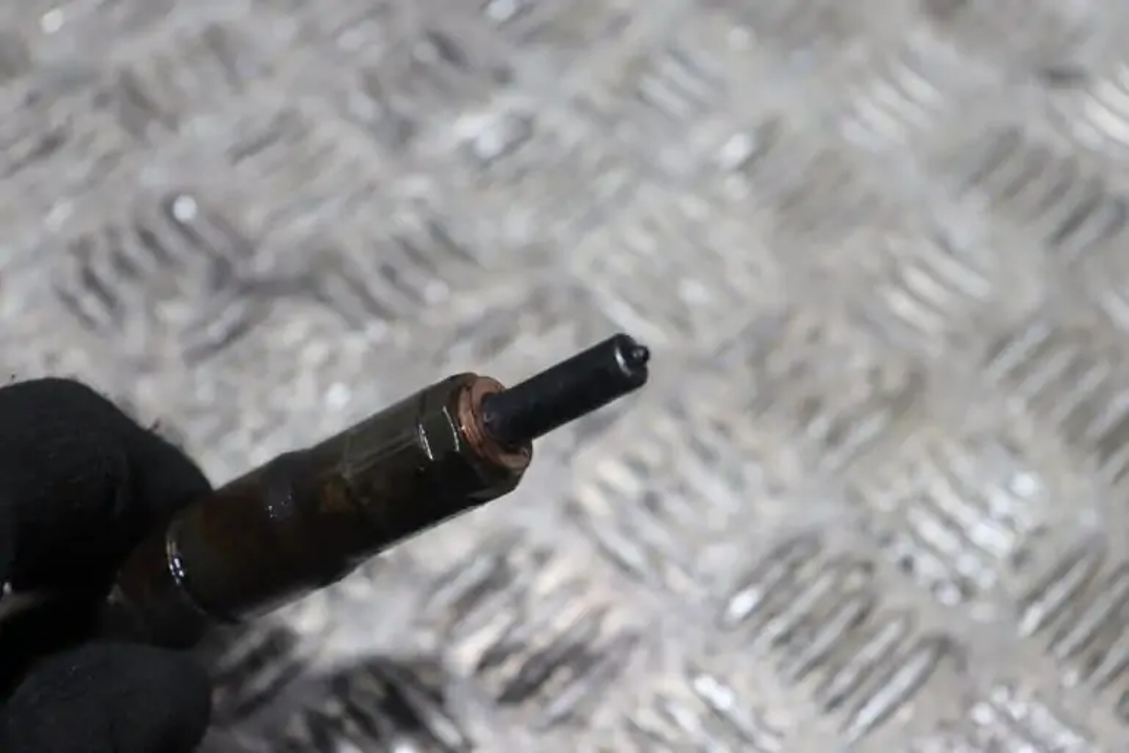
How much does the metal nozzle near (566,391) measure along its longest side, in mm? Digits only.
25
the metal nozzle near (566,391) how wide
(in mm) Digits only.
8
Compute the depth of the rusty metal part near (331,508) in camera coordinates. (in mm) Digits only.
309
If you measured straight from the metal nozzle near (566,391) to the rusty metal part near (331,508) with a ruler, what would you get, in mm? Digits only.
48
